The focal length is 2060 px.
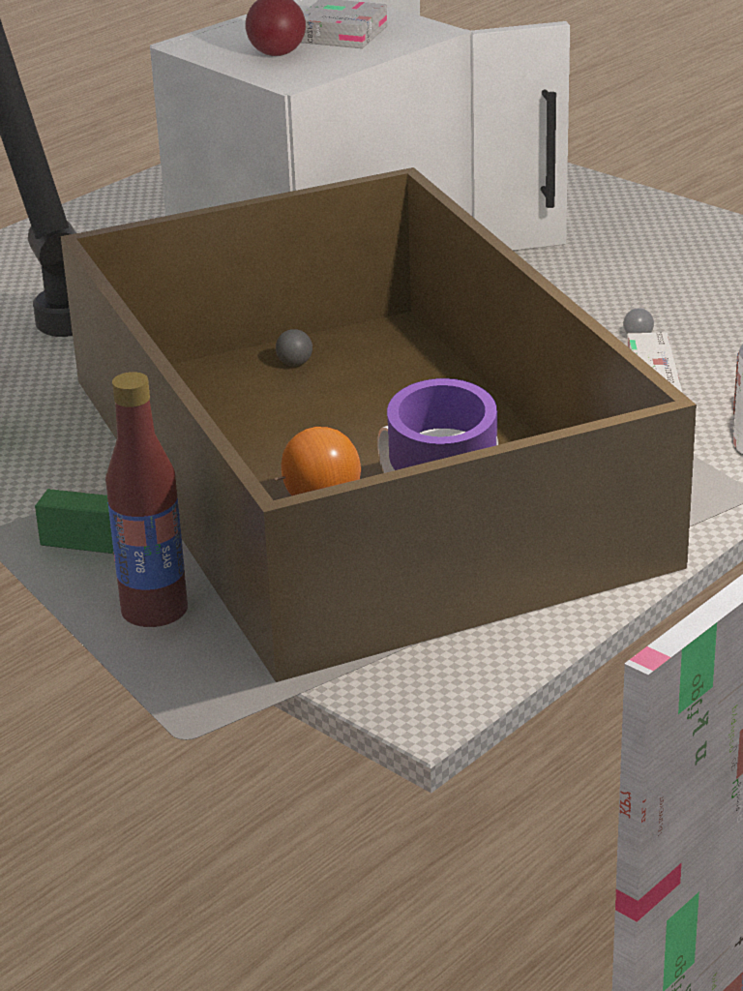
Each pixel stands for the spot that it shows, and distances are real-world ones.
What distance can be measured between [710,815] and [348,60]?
1.038 m

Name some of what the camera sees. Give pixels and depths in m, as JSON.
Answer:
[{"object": "bottle", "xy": [144, 513], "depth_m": 1.756}, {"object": "ball", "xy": [638, 321], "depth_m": 2.237}]

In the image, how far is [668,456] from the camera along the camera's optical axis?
179.6 centimetres

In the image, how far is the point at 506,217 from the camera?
243.8cm

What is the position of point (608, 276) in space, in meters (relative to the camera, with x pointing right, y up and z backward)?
(0.276, 0.255, -2.398)

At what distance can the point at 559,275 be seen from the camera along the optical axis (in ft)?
7.888

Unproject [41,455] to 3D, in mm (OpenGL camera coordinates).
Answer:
(-335, 41, -2085)

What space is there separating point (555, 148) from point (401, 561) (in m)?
0.837

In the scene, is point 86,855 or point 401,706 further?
point 86,855

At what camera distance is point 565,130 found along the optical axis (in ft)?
7.860

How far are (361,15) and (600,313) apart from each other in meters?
0.427

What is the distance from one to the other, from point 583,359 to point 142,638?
0.493 m

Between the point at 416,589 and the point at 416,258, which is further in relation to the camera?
the point at 416,258

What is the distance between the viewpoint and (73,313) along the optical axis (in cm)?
215.9

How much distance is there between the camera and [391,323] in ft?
7.556

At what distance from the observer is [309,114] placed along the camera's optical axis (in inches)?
86.33

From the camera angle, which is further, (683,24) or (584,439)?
(683,24)

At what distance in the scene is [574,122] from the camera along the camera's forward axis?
195.55 inches
